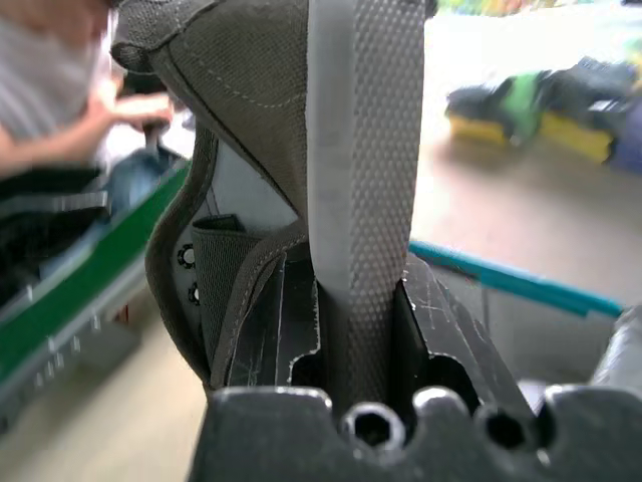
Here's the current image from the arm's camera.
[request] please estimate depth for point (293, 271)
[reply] 6.9 cm
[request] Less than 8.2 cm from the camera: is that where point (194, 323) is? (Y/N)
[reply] N
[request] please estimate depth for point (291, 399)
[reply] 5.0 cm
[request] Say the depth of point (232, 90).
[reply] 8.9 cm
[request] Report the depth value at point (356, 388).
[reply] 7.0 cm
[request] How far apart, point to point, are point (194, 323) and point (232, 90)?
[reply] 8.8 cm
